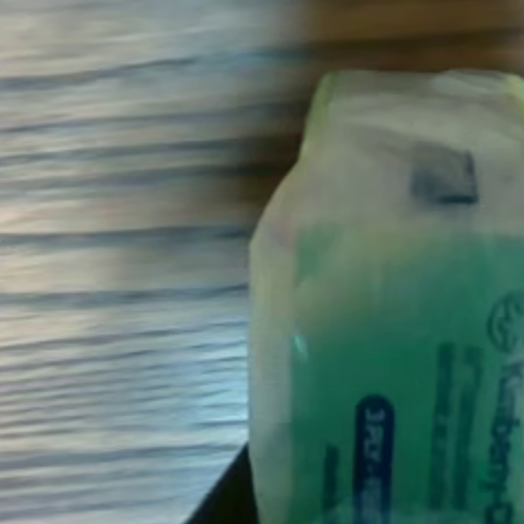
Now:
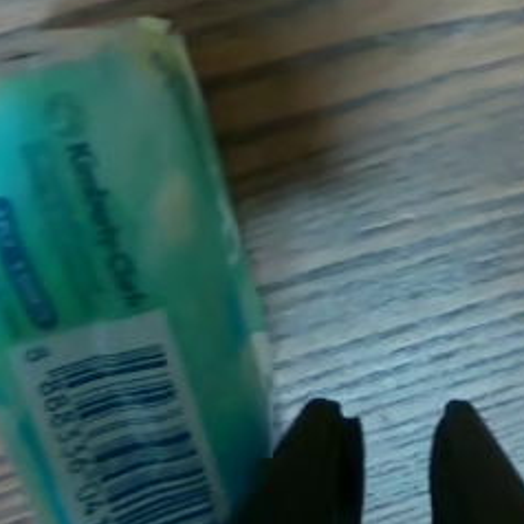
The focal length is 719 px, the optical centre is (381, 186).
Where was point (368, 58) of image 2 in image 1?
[232, 247]
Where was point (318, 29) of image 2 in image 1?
[175, 207]
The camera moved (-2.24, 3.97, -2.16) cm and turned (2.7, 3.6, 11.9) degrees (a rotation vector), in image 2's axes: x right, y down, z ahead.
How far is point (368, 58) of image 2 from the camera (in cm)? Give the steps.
Match in image 1: (232, 247)
Lens distortion: small
Without the rotation = (232, 247) rotated by (-2.7, -3.6, -11.9) degrees = (203, 317)
Disparity in y = 317 - 58 = 259 px
Pixels from centre = 317 - 186 = 131 px
Depth = (focal length * move down - pixels from centre * move ahead) / disparity = (719 * 3.97 - 131 * (-2.16)) / 259 = (2854.43 - (-282.96)) / 259 = 3137.39 / 259 = 12.1 cm
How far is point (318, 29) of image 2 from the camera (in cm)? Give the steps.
Match in image 1: (175, 207)
Lens distortion: small
Without the rotation = (175, 207) rotated by (-2.7, -3.6, -11.9) degrees = (137, 289)
Disparity in y = 289 - 29 = 260 px
Pixels from centre = 289 - 186 = 103 px
Depth = (focal length * move down - pixels from centre * move ahead) / disparity = (719 * 3.97 - 103 * (-2.16)) / 260 = (2854.43 - (-222.48)) / 260 = 3076.91 / 260 = 11.8 cm
